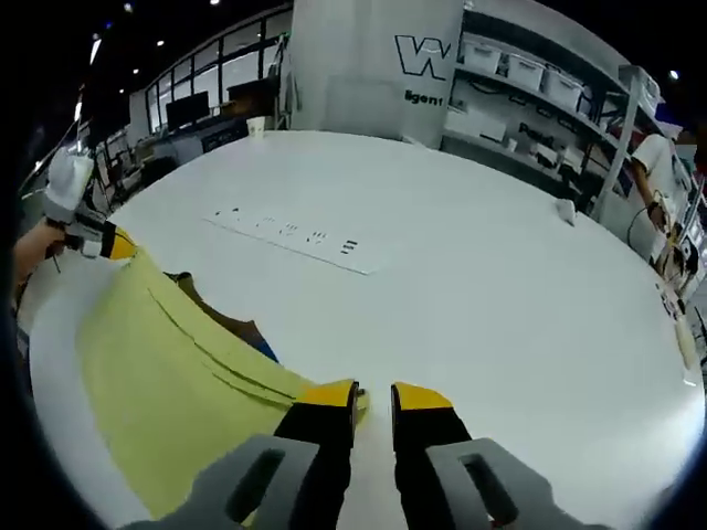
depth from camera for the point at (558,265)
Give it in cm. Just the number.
29
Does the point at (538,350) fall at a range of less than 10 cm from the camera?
Nope.
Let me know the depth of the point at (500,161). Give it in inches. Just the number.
65
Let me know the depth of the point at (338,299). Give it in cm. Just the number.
22
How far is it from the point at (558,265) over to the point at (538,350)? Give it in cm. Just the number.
20
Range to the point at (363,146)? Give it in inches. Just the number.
24
